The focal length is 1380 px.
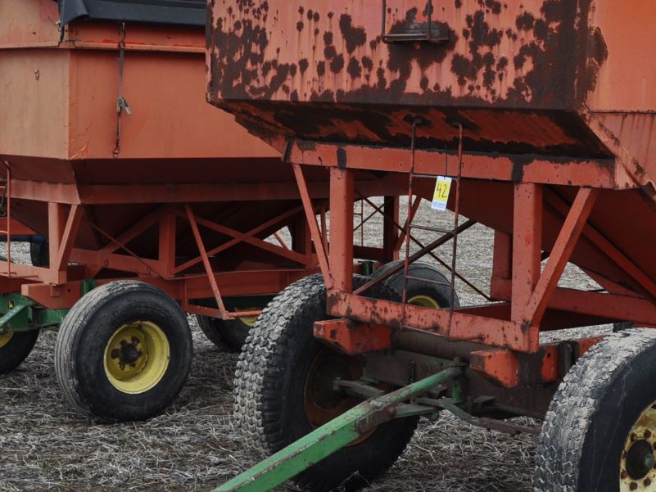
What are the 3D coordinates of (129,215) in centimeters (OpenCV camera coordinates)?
(-126, -19, 907)

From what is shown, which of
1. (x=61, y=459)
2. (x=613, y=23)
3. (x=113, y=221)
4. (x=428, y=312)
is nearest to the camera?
(x=613, y=23)

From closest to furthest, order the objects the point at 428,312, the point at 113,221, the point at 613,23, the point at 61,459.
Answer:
the point at 613,23
the point at 428,312
the point at 61,459
the point at 113,221

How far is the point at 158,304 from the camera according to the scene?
8.19 meters

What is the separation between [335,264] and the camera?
20.3 ft

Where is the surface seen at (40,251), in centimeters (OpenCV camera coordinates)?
(-196, 4, 984)

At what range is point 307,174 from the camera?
8.97 meters

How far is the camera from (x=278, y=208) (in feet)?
31.2

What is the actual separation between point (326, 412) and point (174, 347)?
203cm

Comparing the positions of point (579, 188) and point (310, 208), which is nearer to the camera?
point (579, 188)

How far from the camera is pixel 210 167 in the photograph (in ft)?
28.6

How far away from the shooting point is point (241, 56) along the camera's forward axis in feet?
20.7

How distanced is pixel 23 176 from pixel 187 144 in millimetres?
1096

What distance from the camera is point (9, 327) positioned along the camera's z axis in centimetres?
857

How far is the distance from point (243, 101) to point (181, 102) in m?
2.22

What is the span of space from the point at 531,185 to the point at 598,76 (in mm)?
603

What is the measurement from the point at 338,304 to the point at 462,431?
1865 mm

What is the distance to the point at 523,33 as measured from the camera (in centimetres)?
494

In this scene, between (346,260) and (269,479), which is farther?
(346,260)

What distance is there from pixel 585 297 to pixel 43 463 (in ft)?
9.65

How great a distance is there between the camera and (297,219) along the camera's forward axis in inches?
385

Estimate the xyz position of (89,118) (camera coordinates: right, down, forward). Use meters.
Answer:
(-1.35, -0.73, 8.13)

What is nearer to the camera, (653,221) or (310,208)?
(653,221)
